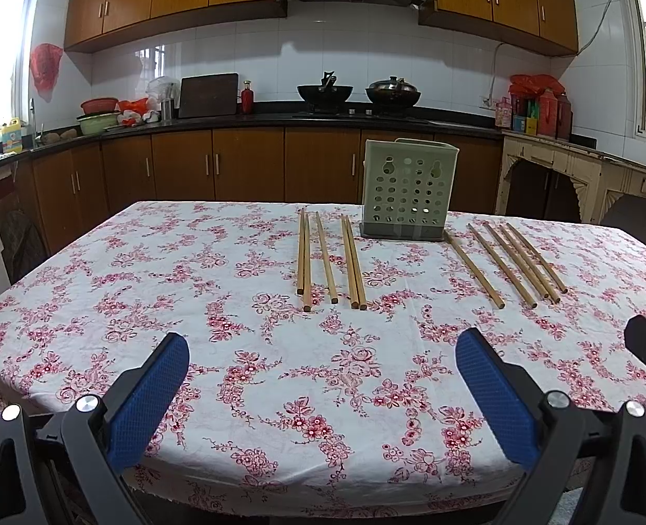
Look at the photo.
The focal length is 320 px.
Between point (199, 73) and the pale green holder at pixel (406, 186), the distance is 209.6 cm.
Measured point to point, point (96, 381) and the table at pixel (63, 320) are 11.0 cm apart.
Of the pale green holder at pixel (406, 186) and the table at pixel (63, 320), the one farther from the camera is the pale green holder.
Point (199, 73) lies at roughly 184.9 cm from the camera.
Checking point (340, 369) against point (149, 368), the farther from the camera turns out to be point (340, 369).
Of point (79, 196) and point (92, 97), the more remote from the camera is point (92, 97).
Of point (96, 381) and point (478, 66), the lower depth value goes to point (96, 381).
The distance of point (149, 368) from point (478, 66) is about 248.6 cm.
